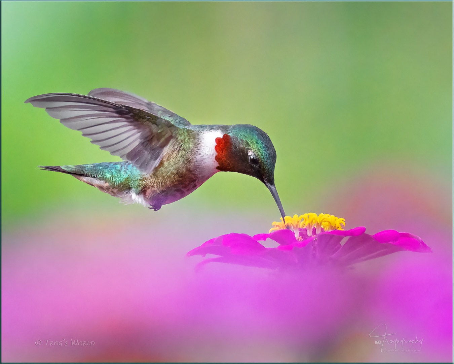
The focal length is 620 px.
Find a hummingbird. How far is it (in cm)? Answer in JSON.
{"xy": [155, 148], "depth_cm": 20.7}
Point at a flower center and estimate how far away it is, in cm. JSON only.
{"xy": [309, 223], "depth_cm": 19.9}
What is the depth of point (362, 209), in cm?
27.1
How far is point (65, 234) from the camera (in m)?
0.260
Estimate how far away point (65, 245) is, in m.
0.258
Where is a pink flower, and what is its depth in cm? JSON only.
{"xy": [307, 244], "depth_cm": 17.1}
